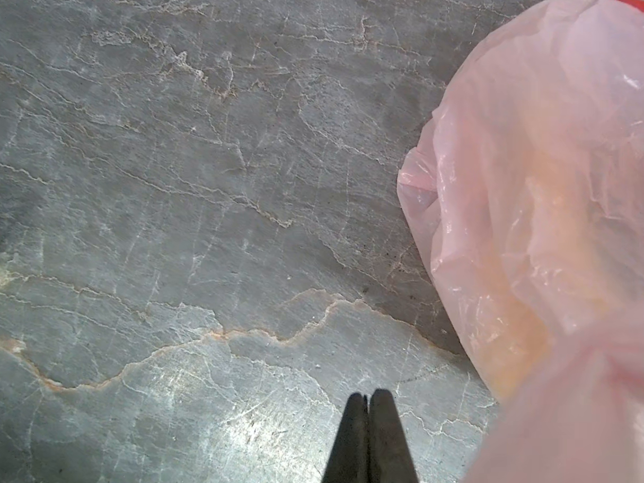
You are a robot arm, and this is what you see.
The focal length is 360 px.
The image puts pixel column 202, row 249 at a depth of 0.212m.
The actual distance between pixel column 390, row 287 and pixel column 204, row 343 is close to 0.107m.
The scene depth at pixel column 336, row 466 is 0.072m.
The direct distance between pixel column 202, row 249 and pixel column 78, row 94 works out to 0.109m.
